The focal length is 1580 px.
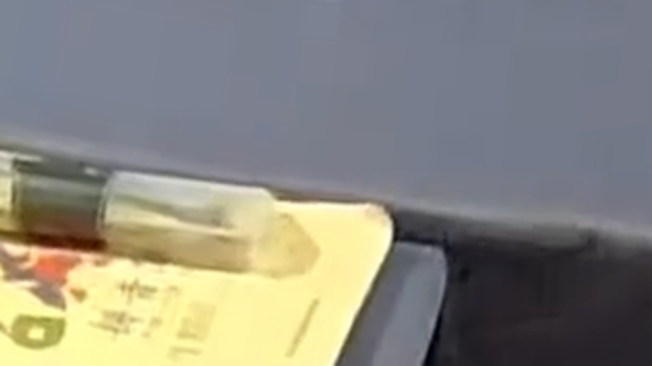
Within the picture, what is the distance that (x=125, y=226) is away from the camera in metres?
0.595

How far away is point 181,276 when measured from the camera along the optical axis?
58.8 centimetres

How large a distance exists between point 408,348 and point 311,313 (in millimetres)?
40

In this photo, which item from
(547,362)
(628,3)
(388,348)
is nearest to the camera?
(388,348)

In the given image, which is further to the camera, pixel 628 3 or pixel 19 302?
pixel 628 3

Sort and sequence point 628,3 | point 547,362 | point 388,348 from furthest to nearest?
point 628,3 → point 547,362 → point 388,348

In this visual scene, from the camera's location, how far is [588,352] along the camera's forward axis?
2.186 ft

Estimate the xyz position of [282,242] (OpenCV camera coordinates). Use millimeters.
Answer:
(-17, 23, 600)

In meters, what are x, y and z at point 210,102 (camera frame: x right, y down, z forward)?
(-0.096, -0.067, 1.311)

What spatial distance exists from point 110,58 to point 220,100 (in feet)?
0.319

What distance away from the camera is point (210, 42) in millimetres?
1246

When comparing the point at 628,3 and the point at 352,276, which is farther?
the point at 628,3

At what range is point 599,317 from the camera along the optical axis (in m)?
0.650

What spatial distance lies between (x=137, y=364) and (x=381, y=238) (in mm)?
118

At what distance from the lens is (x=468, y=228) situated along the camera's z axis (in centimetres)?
62.1

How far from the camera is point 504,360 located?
67.9cm

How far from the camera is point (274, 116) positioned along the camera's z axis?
1301 mm

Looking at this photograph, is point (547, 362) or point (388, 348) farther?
point (547, 362)

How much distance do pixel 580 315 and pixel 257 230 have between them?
144 millimetres

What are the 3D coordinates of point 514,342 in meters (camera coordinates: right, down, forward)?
(0.079, 0.067, 0.670)

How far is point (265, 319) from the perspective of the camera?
57.6cm

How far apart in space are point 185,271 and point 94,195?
4.7 centimetres

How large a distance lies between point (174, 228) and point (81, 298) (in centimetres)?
4.5
